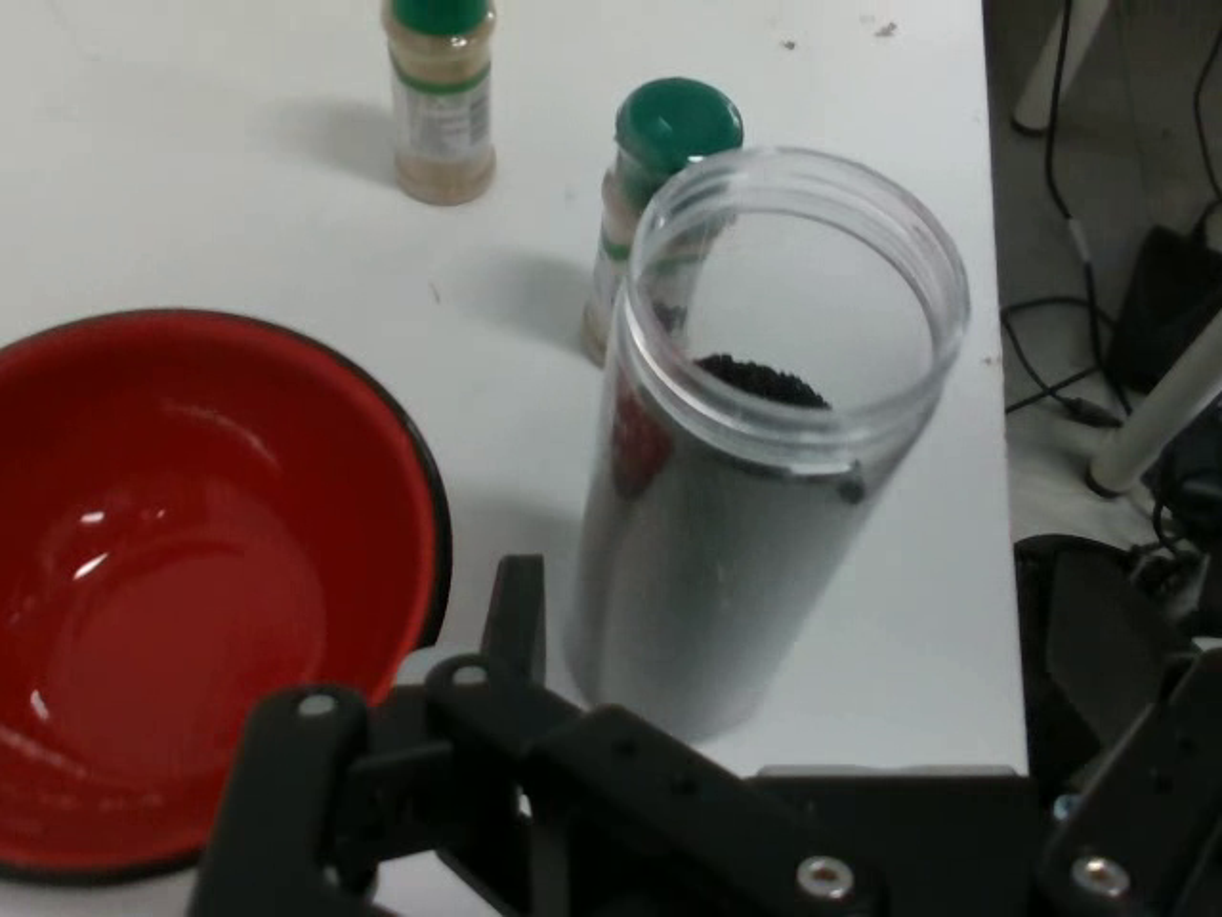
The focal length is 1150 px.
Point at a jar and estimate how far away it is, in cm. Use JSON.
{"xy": [440, 39], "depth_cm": 37.7}
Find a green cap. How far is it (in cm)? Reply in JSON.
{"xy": [673, 123], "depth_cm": 33.0}
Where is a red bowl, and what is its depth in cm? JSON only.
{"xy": [226, 516], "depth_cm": 35.4}
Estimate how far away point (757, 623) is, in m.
0.268
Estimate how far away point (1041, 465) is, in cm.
107.2
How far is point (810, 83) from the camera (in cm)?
49.5
